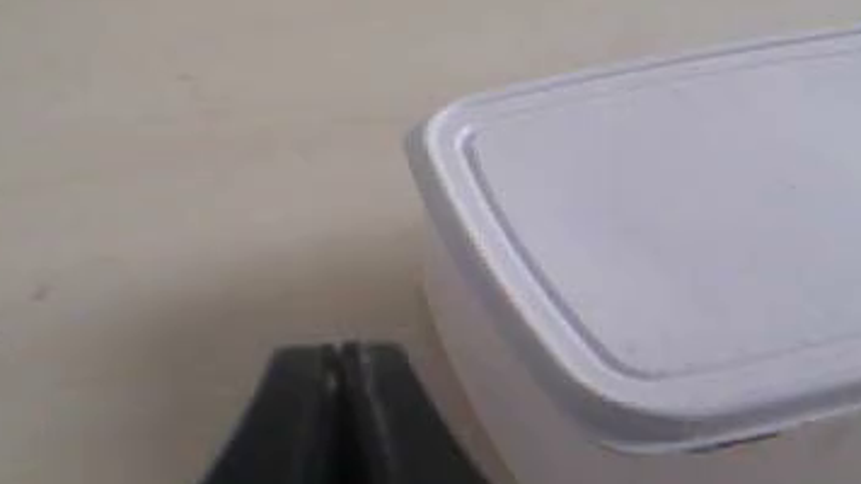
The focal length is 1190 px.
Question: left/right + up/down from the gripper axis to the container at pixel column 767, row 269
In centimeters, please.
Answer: Right: 10.9 centimeters; down: 7.0 centimeters.

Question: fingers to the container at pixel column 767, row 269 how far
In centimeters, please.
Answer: 21.2 centimeters.

